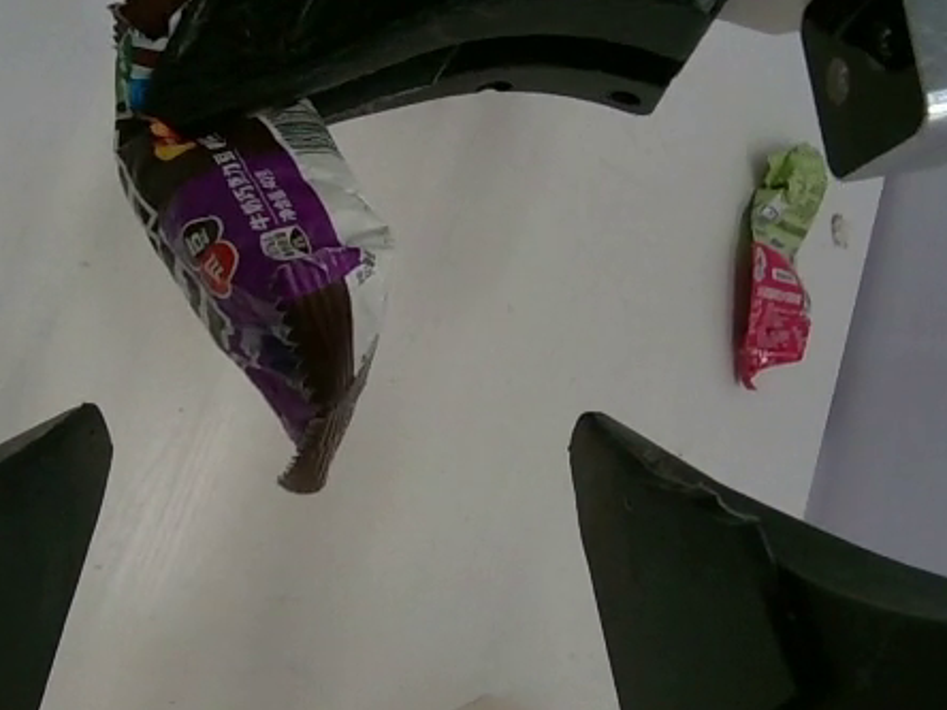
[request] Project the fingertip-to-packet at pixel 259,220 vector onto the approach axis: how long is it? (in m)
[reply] 0.034 m
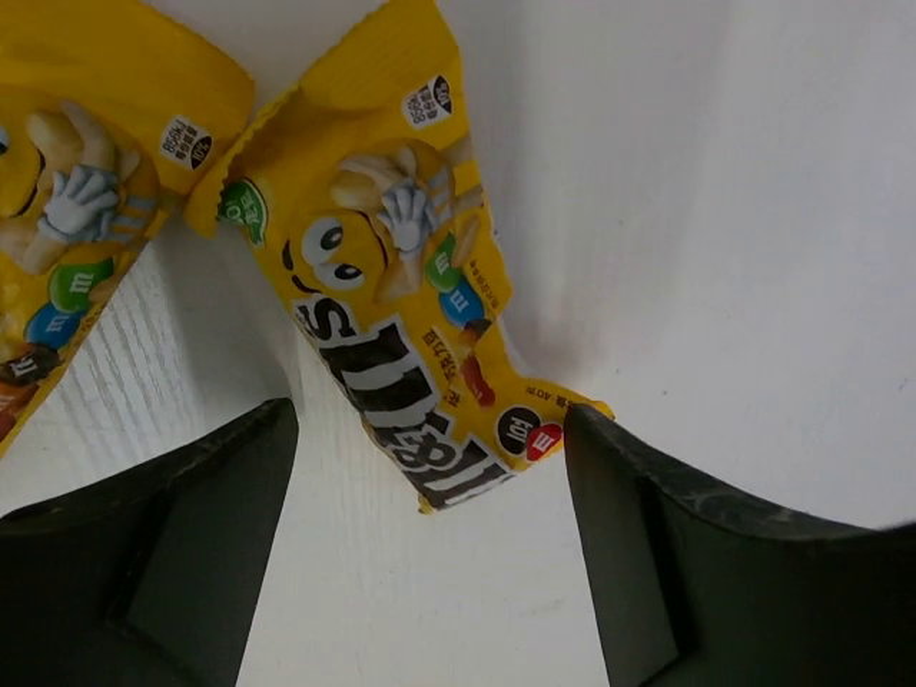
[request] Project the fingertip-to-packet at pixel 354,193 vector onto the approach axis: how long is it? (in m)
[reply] 0.006 m
